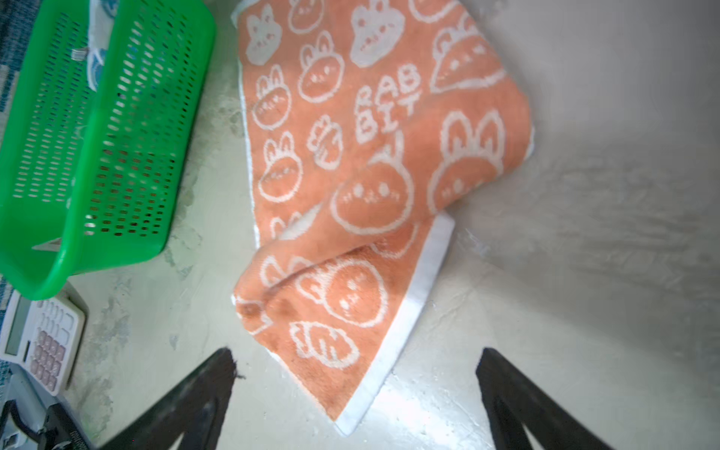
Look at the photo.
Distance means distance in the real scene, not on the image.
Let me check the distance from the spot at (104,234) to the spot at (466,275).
~0.328 metres
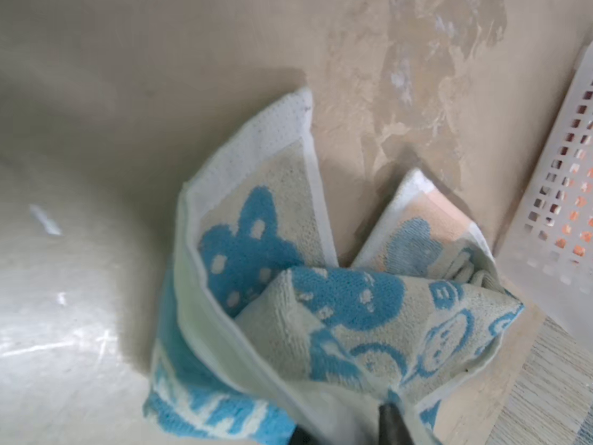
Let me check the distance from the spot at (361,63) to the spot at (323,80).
~0.020 metres
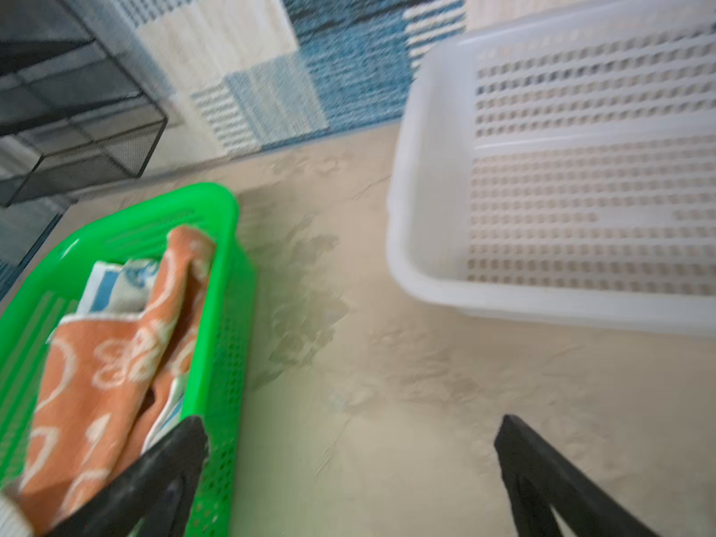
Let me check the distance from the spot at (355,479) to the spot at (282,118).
~0.473 metres
